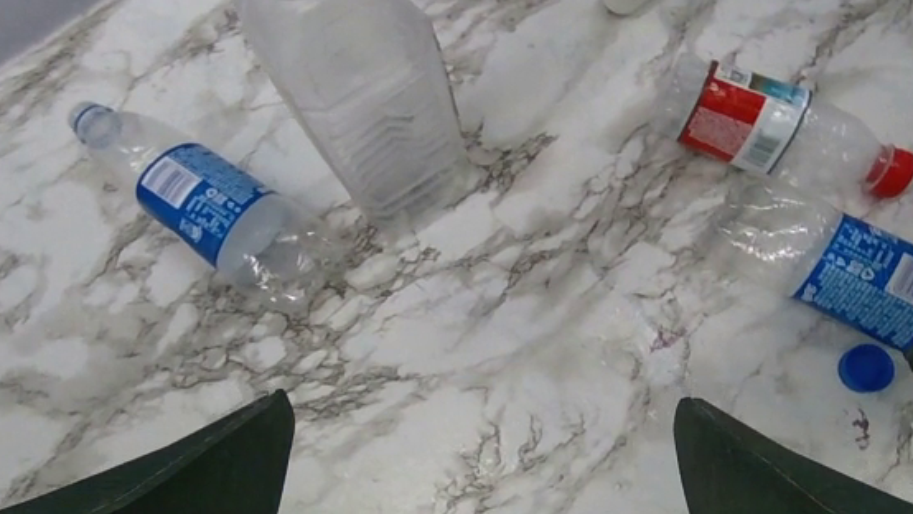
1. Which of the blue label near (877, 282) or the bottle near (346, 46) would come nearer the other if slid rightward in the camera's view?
The bottle.
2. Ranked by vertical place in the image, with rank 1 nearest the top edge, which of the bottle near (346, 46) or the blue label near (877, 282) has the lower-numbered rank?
The bottle.
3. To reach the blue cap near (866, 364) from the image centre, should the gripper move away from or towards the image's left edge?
Away from.
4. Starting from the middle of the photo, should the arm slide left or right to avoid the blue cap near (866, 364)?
Left.
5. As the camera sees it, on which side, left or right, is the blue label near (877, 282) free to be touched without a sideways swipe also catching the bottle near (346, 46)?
Right.
